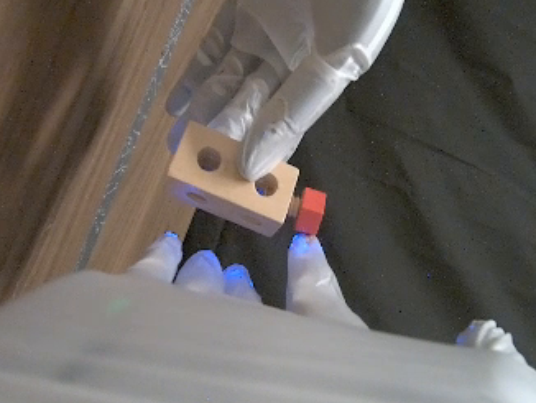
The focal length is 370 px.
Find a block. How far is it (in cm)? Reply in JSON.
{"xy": [235, 178], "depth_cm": 16.9}
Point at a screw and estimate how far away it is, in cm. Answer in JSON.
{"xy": [309, 211], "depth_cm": 16.1}
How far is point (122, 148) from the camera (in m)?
0.335
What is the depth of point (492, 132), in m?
0.658
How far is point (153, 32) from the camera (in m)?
0.321
